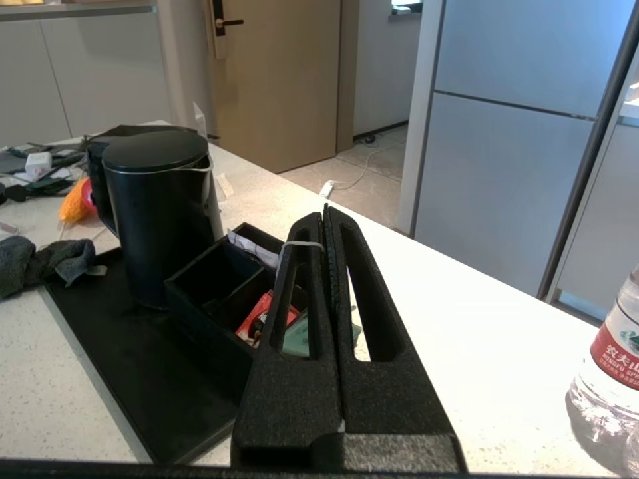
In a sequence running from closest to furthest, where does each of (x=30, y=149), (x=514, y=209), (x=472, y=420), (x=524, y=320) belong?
1. (x=472, y=420)
2. (x=524, y=320)
3. (x=30, y=149)
4. (x=514, y=209)

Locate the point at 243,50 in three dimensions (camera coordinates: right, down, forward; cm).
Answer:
(-45.3, -111.0, 248.1)

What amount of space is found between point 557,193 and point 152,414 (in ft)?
4.670

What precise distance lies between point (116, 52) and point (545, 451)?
214.0 cm

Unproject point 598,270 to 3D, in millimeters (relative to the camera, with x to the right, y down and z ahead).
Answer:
(913, 102, 1465)

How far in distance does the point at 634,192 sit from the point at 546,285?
395mm

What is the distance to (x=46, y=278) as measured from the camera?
0.554 metres

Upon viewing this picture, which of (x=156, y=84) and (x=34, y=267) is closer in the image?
(x=34, y=267)

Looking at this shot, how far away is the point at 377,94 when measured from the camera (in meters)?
3.489

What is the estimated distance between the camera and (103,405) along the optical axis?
399mm

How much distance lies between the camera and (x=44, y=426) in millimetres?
377

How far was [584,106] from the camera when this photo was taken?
1.304 m

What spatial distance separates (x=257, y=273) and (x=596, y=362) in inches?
12.42

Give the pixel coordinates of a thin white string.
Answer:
(300, 244)

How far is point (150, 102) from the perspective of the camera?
207.0 centimetres

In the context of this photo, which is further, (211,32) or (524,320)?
(211,32)

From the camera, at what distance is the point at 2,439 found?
0.367 m

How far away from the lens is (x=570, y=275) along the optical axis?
1533 mm
